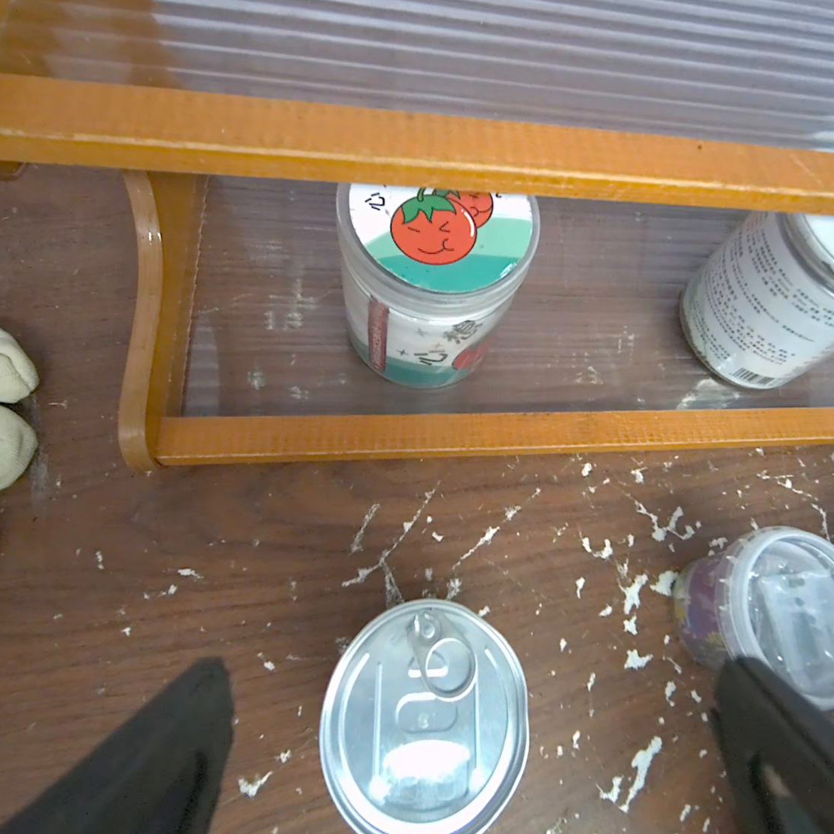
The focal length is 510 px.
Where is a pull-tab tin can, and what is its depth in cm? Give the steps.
Location: (424, 708)
Edges: (321, 727), (528, 727)
Apparent size = 528 - 321 = 207 px
Actual size ≈ 7.4 cm
Depth = focal length · actual size / apparent size = 510 · 7.4 / 207 = 18.2 cm
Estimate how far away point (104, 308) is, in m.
0.273
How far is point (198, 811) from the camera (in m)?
0.089
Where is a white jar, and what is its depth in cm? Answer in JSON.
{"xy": [439, 250], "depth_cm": 19.9}
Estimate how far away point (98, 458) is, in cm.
24.8
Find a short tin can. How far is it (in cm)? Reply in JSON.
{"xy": [801, 281], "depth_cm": 23.4}
